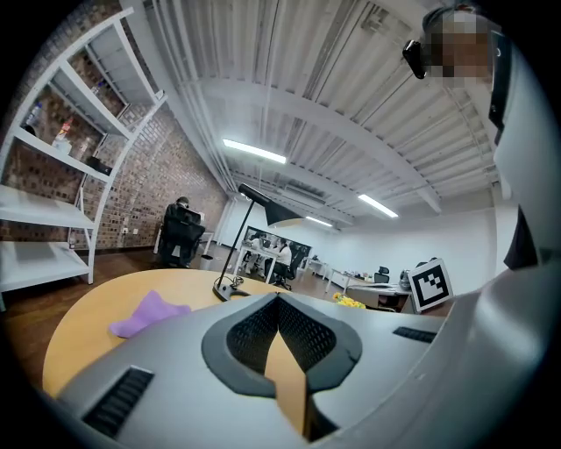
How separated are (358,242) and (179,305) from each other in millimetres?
5613

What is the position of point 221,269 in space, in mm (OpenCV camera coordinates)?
(-1404, 1061, 2893)

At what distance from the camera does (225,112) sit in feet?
6.718

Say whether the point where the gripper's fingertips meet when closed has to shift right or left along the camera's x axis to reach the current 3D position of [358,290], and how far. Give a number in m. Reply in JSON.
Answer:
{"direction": "right", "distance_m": 0.138}

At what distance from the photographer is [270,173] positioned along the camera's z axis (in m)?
4.037

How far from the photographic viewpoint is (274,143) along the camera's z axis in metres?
2.654

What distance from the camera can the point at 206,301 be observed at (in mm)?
404

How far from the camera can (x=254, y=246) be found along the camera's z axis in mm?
2798

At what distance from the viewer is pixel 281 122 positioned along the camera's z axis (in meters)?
2.036

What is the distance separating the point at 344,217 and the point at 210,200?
5298 millimetres

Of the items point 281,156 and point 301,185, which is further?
point 301,185

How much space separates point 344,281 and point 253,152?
5434mm

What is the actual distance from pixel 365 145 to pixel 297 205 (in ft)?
13.715

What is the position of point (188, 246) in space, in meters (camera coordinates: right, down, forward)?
(-1.246, 0.302, 1.583)

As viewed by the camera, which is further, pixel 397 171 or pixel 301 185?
pixel 301 185

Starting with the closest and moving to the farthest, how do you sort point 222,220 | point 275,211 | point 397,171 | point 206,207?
point 275,211
point 397,171
point 206,207
point 222,220

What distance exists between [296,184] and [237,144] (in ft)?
8.267

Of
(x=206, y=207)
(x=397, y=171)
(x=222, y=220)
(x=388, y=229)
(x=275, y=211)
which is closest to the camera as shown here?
(x=275, y=211)

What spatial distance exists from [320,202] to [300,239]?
2.337 metres

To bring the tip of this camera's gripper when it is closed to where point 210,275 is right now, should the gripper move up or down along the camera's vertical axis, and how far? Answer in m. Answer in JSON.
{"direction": "down", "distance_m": 0.219}

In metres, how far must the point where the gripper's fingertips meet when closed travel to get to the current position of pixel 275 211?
0.397

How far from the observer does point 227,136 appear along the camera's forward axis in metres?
2.762

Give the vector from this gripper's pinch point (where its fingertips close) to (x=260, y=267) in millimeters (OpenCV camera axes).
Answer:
(-604, 1189, 3658)

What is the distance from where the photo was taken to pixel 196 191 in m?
3.316

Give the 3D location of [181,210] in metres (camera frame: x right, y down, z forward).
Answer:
(-1.183, -0.163, 1.374)

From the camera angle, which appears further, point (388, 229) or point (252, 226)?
point (252, 226)

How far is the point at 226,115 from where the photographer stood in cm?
211.6
